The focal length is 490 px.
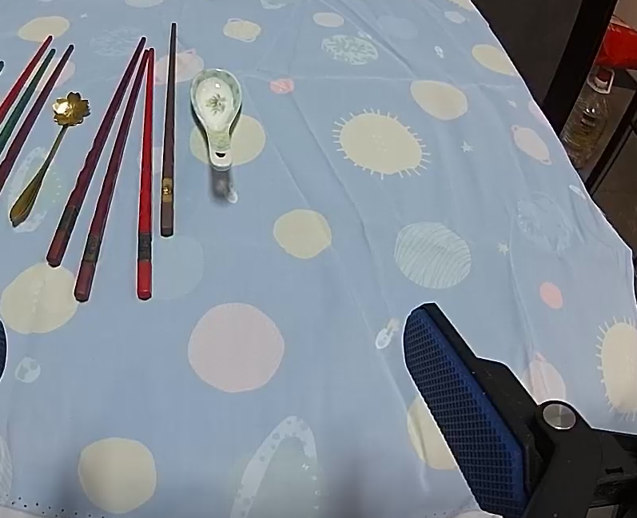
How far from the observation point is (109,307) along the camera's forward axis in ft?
0.786

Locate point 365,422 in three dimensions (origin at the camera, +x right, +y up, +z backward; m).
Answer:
(0.025, -0.078, -0.228)

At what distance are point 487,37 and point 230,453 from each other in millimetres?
467

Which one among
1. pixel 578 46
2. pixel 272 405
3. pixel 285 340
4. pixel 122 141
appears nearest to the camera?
pixel 272 405

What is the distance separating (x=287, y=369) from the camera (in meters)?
0.237

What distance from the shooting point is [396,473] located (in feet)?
0.707

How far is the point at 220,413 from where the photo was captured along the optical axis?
21.9 centimetres

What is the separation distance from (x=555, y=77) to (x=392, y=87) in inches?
41.29

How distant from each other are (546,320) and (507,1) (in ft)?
3.229

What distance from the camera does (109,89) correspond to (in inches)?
13.26

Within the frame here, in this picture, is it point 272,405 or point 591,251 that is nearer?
point 272,405

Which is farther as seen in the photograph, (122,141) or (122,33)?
(122,33)

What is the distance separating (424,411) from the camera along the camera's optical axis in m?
0.235

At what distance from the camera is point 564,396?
0.817 feet

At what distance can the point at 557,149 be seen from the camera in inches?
14.89

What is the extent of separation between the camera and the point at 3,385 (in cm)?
20.1

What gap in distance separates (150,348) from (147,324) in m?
0.013

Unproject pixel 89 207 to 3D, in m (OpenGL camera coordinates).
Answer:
(-0.136, 0.029, -0.272)

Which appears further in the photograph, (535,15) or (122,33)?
(535,15)

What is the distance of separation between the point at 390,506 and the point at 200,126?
265mm

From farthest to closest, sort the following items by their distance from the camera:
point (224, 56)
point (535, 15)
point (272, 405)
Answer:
point (535, 15) → point (224, 56) → point (272, 405)

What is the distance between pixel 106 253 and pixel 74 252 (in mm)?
19

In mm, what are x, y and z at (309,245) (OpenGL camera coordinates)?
(-5, 7, -282)
